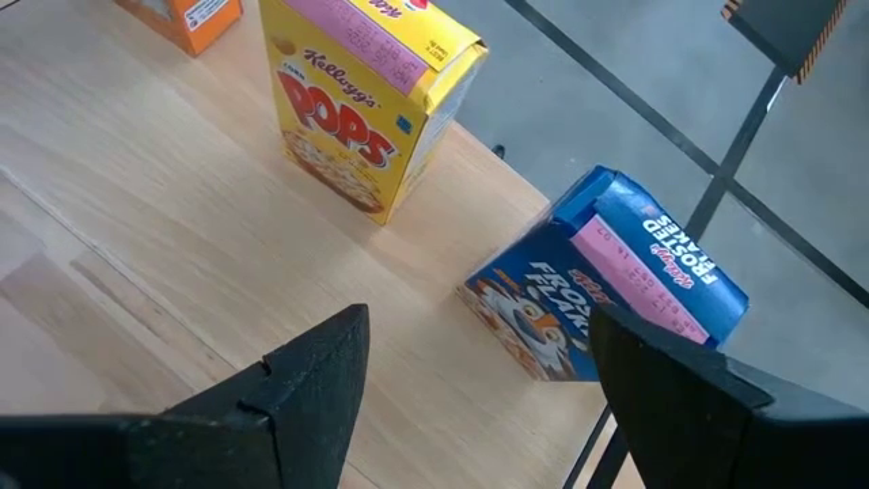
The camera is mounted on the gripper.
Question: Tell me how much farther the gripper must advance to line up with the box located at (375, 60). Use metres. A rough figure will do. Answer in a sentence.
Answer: The forward distance from the fingertips along the tool axis to the box located at (375, 60) is 0.06 m.

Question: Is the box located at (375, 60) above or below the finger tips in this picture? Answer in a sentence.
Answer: In the picture, the box located at (375, 60) is above the finger tips.

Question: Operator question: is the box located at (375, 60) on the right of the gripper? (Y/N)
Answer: N

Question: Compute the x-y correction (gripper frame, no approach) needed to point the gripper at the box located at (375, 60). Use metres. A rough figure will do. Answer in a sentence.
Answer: The alignment correction needed for the box located at (375, 60) in the tool frame is 0.03 m to the left and 0.06 m up.

